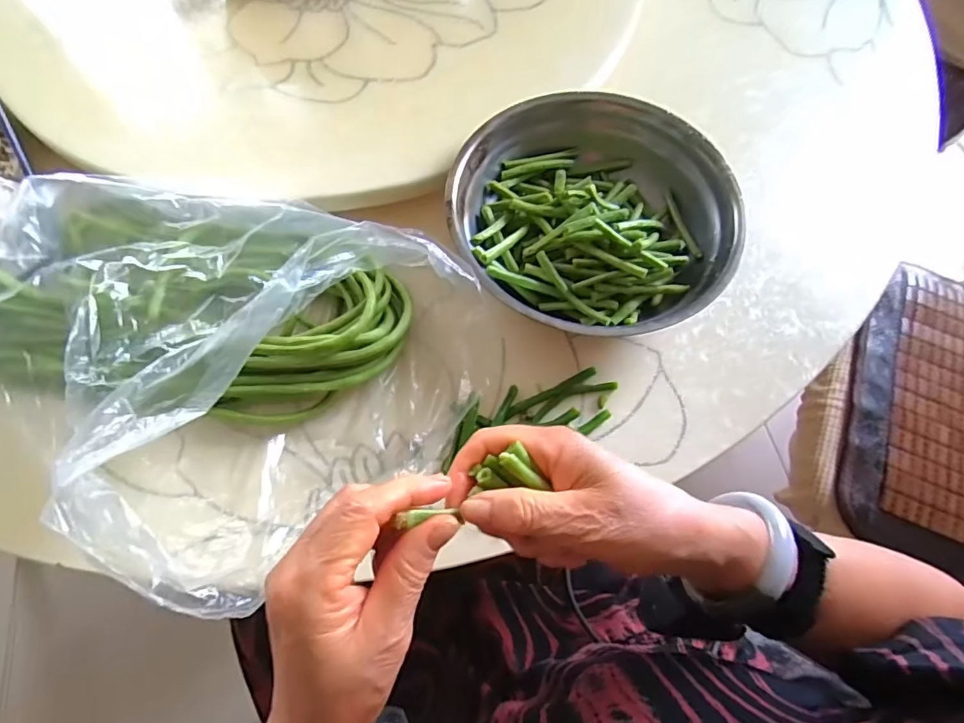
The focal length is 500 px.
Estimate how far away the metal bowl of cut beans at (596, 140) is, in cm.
39.4
